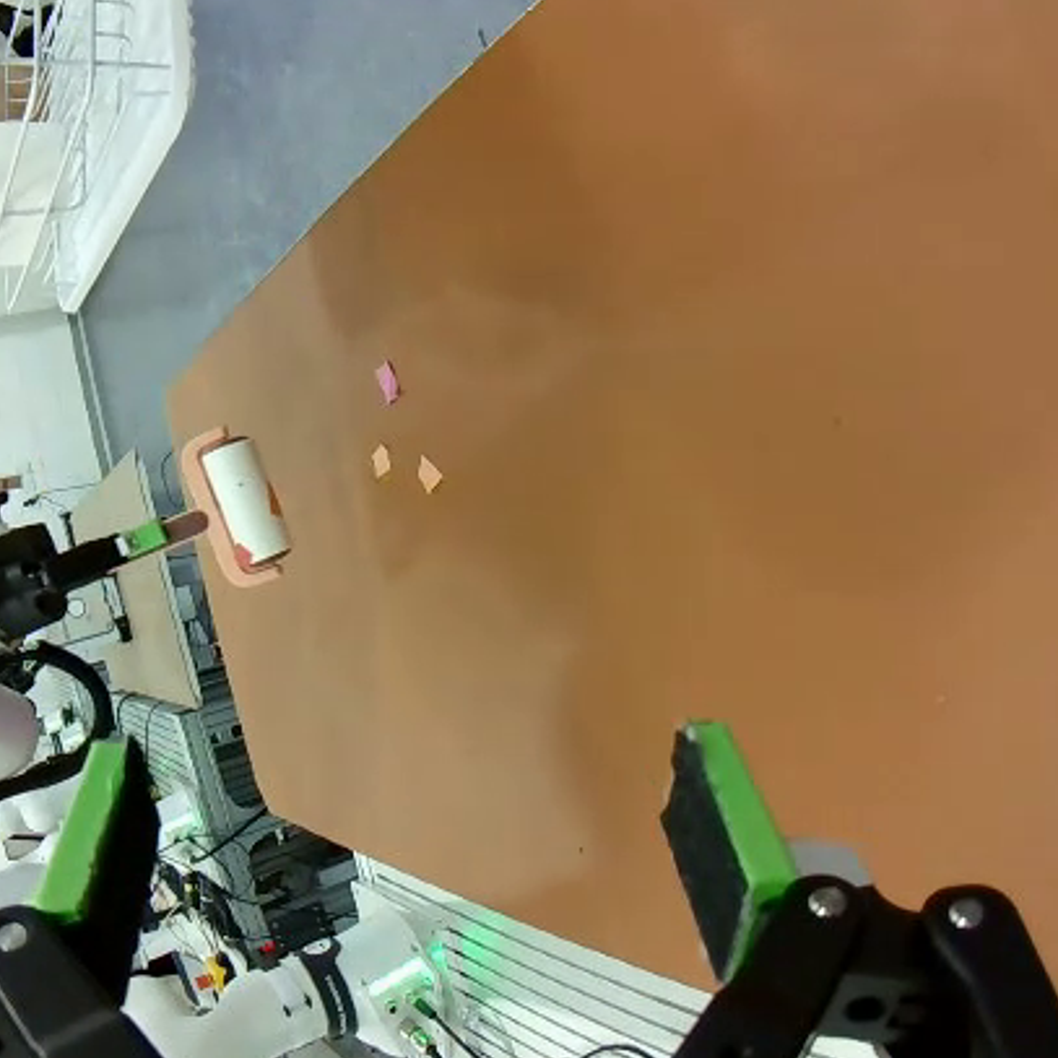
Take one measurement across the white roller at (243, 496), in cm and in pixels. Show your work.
Physical size ≈ 10.4 cm
Endpoints: (225, 446), (267, 560)
Size in the image = √((267 − 225)² + (560 − 446)²) = 121 px
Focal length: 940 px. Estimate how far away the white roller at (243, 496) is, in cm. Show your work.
Depth = focal length × physical size / size in the image = 940 × 10.4 / 121 = 80.8 cm
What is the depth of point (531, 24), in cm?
51.8
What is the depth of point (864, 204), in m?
0.35
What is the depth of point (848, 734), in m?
0.41
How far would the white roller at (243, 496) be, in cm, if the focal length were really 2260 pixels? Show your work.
Depth = focal length × physical size / size in the image = 2260 × 10.4 / 121 = 194.2 cm
